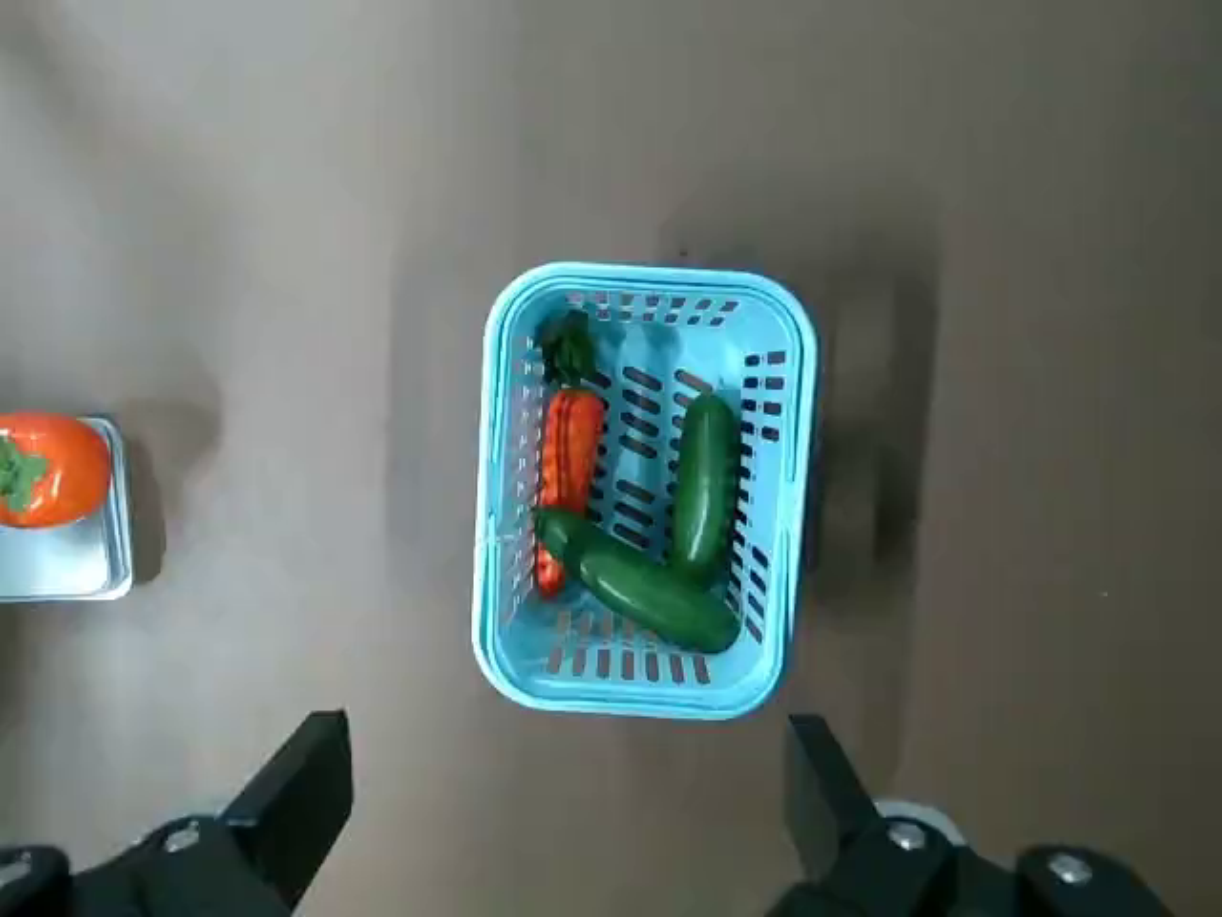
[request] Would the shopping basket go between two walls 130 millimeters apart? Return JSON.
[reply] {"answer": false}
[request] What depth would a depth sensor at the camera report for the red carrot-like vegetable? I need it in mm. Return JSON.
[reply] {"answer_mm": 561}
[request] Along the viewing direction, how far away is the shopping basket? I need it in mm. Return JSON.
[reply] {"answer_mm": 477}
